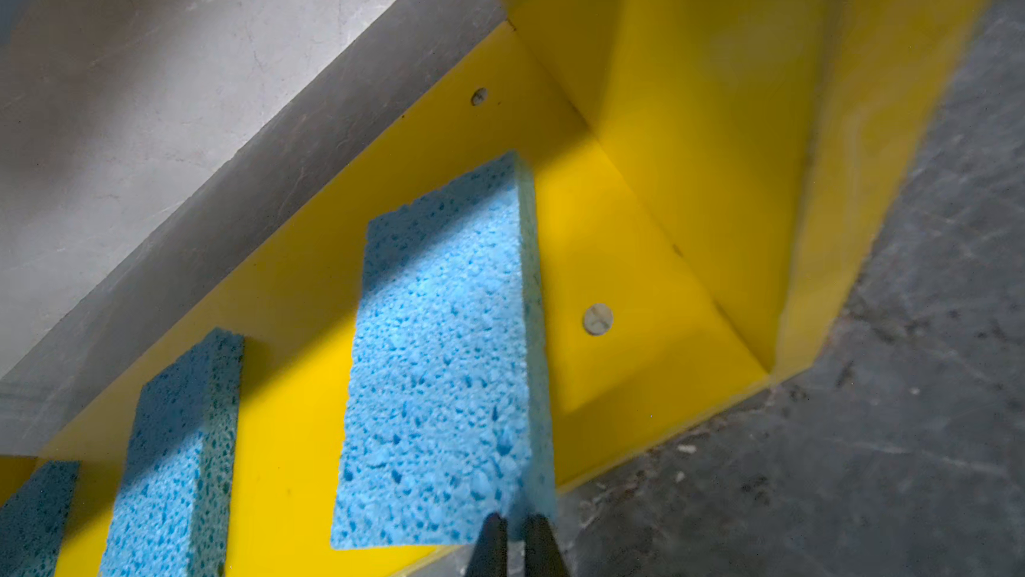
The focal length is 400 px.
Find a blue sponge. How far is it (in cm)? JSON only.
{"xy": [447, 423], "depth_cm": 11.5}
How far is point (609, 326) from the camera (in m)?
0.119
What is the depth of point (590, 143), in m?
0.141
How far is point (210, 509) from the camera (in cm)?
17.2
